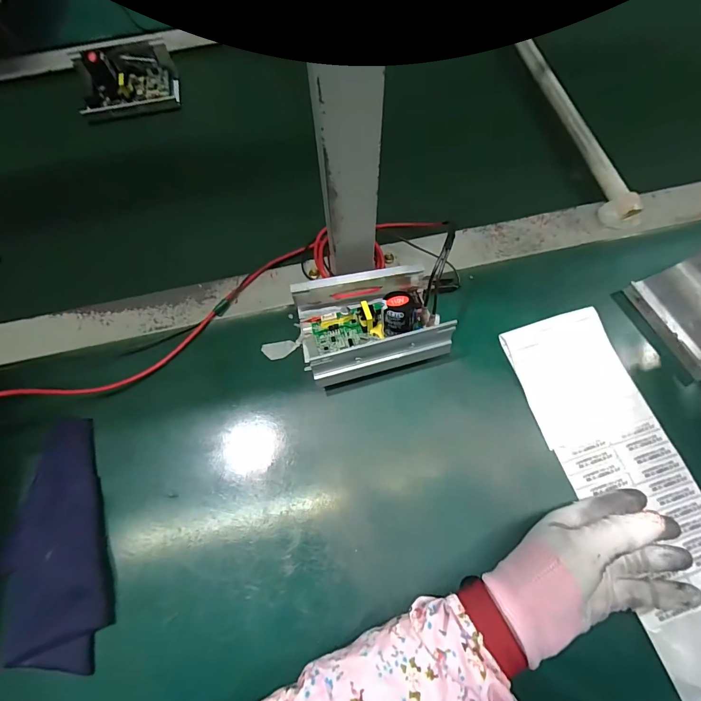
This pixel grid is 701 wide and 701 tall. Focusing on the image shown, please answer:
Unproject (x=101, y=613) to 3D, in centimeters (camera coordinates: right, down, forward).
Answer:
(-20.4, 21.5, 31.1)

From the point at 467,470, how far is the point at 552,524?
0.08m

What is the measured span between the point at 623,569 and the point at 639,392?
0.528 feet

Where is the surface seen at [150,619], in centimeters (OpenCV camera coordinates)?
(-16.7, 22.5, 31.9)

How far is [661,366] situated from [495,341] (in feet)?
0.53

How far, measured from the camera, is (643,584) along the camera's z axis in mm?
294

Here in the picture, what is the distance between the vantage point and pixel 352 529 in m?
0.33

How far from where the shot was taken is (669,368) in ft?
1.23

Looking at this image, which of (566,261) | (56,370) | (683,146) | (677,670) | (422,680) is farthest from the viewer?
(683,146)

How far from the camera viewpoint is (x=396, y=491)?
346mm

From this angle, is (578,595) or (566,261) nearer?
(578,595)

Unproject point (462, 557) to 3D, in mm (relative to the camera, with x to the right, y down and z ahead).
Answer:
(96, 177, 325)

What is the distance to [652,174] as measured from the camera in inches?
47.20

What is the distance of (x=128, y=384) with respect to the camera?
0.38m

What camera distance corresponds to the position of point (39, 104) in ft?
2.32

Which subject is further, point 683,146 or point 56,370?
point 683,146

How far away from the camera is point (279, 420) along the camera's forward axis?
374mm

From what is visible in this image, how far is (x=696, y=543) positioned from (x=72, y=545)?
524 mm

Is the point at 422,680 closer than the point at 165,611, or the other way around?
the point at 422,680

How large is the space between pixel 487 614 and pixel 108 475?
0.34m

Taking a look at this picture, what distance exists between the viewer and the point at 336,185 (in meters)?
0.28

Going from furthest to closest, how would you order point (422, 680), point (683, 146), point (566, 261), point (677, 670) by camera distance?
point (683, 146) → point (566, 261) → point (677, 670) → point (422, 680)

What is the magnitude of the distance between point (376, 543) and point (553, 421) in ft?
0.65
